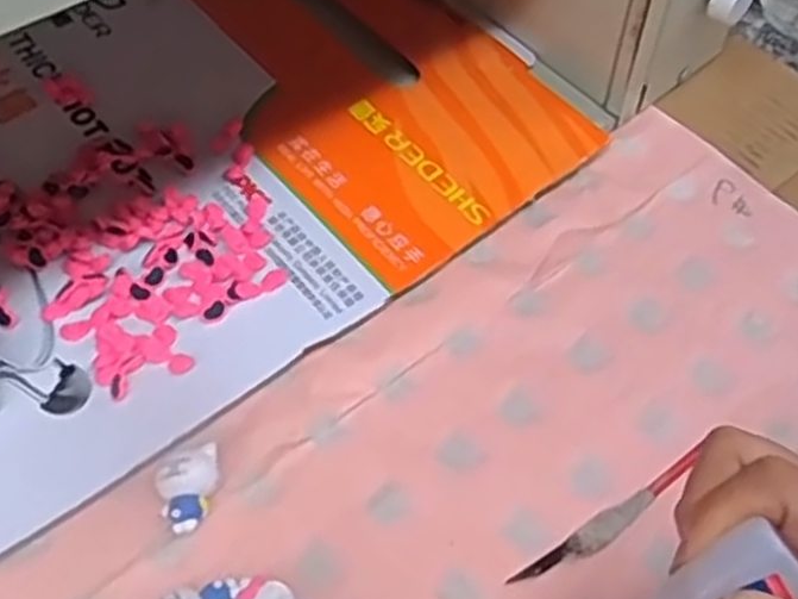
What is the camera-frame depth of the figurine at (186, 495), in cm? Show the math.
Edges: (186, 448), (186, 534)
Real size across the line of sight: about 3.6 cm
Apparent size = 534 - 448 = 86 px
Focal length: about 930 px
Depth = focal length * real size / apparent size = 930 * 3.6 / 86 = 38.9 cm
